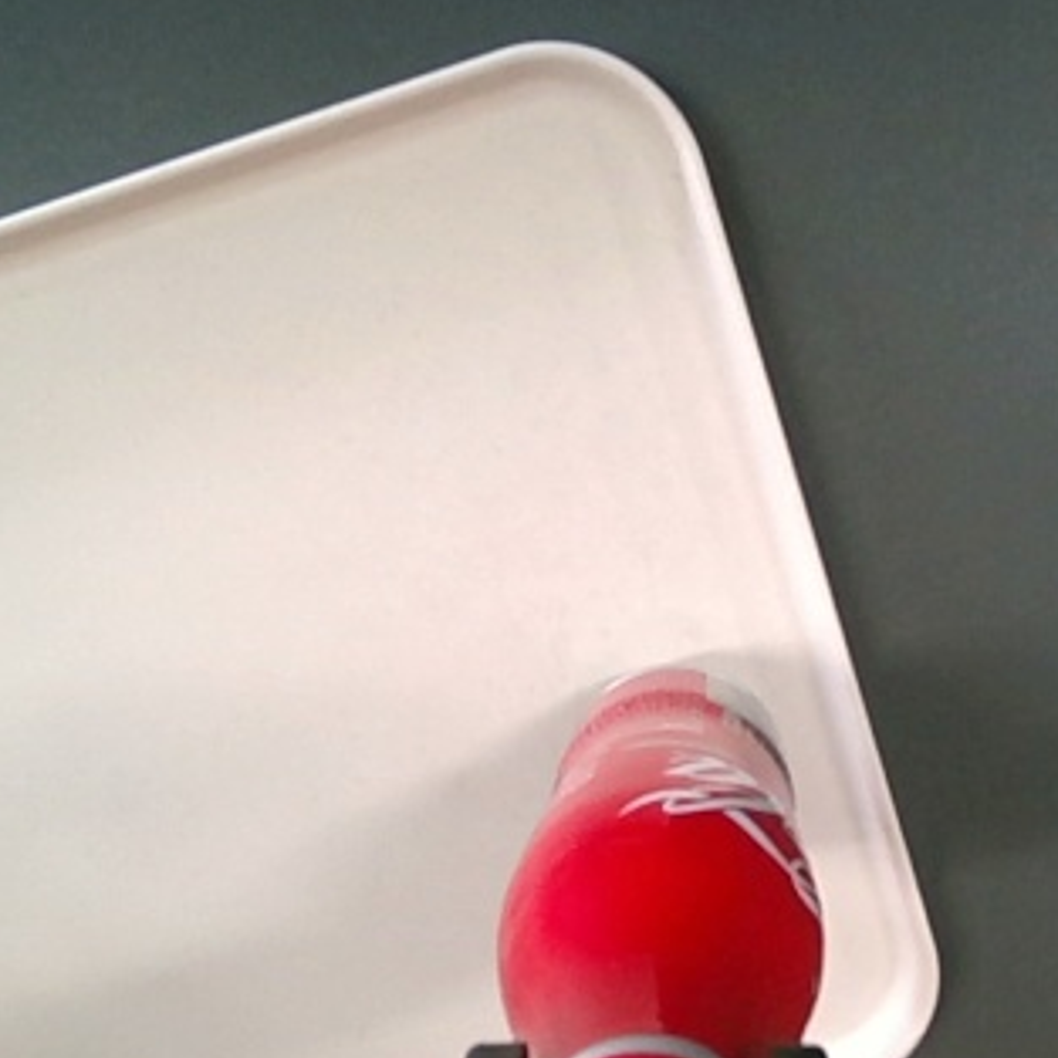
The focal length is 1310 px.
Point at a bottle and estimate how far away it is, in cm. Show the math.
Position in the image: (664, 931)
Edge pixels: (508, 1017), (809, 1017)
Size in the image = 809 - 508 = 301 px
Physical size ≈ 4.1 cm
Distance from the camera = focal length · physical size / size in the image = 1310 · 4.1 / 301 = 17.8 cm
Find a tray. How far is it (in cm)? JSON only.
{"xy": [136, 569], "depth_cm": 30.9}
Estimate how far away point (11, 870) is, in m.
0.32
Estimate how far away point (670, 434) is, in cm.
30.5
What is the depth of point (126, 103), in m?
0.29
